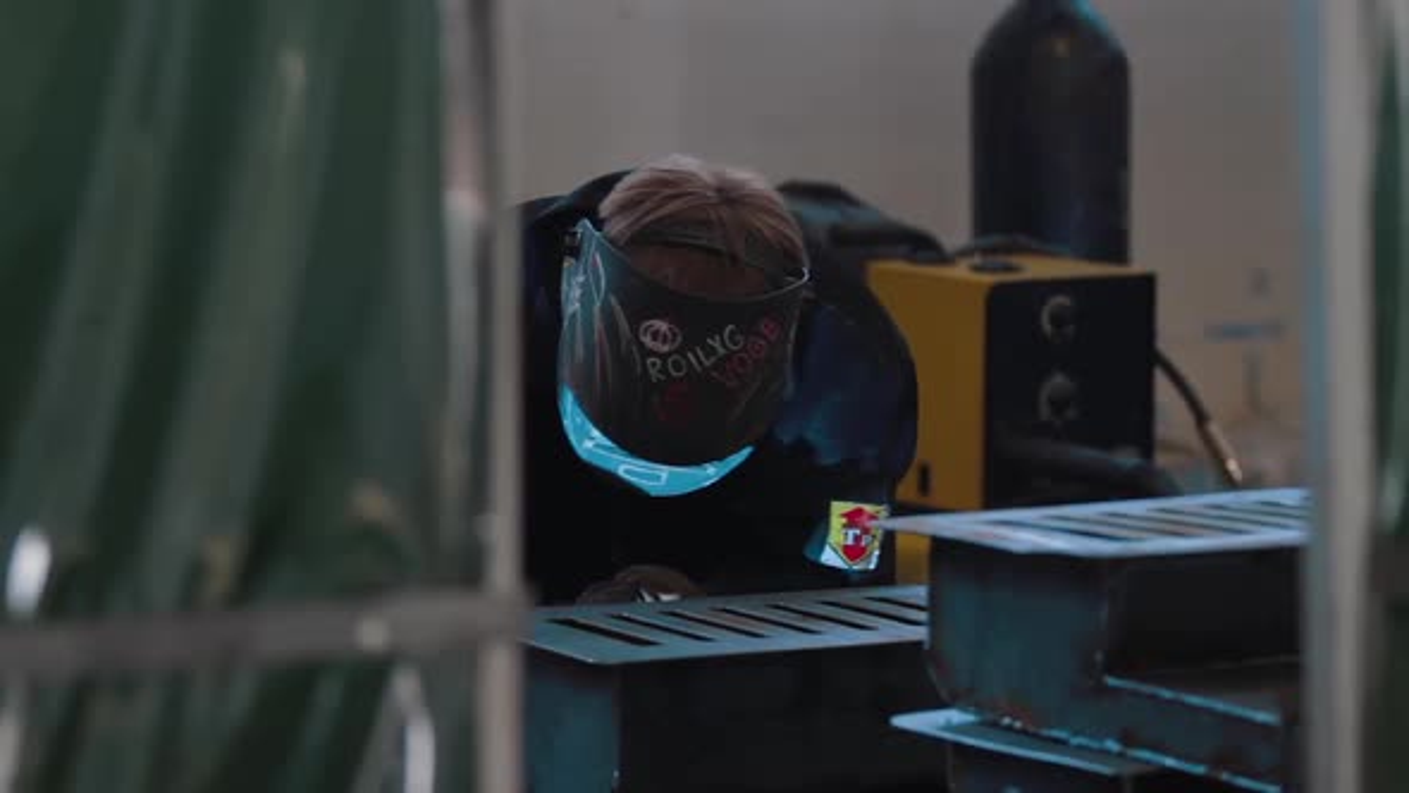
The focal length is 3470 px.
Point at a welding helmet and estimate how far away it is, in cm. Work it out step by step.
Pixel: (669, 364)
Edge pixels: (562, 273), (755, 440)
Span in the image = sqrt((755 - 562)^2 + (440 - 273)^2) = 255 px
Actual span ≈ 25.7 cm
Distance = focal length * actual span / span in the image = 3470 * 25.7 / 255 = 349.7 cm
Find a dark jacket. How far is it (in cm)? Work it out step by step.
Pixel: (765, 490)
Edge pixels: (526, 452), (913, 438)
Span in the image = sqrt((913 - 526)^2 + (452 - 438)^2) = 387 px
Actual span ≈ 40.8 cm
Distance = focal length * actual span / span in the image = 3470 * 40.8 / 387 = 365.8 cm
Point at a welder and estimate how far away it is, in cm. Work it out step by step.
Pixel: (703, 395)
Edge pixels: (626, 170), (770, 591)
Span in the image = sqrt((770 - 626)^2 + (591 - 170)^2) = 445 px
Actual span ≈ 46.1 cm
Distance = focal length * actual span / span in the image = 3470 * 46.1 / 445 = 359.5 cm
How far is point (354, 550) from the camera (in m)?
2.21
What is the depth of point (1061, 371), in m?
4.42
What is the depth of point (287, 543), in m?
2.21
